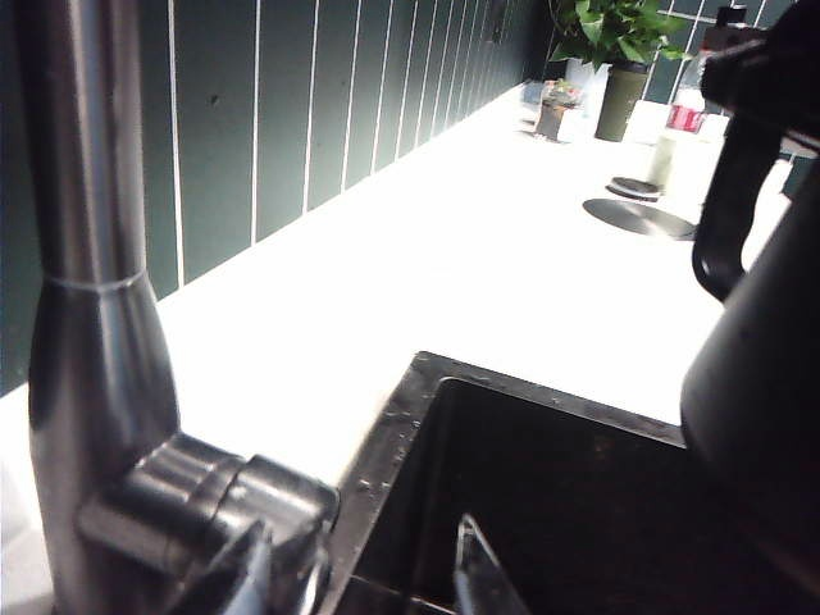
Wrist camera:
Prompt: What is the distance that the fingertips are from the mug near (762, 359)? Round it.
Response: 4 inches

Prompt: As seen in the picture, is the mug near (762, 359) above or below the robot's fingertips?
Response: above

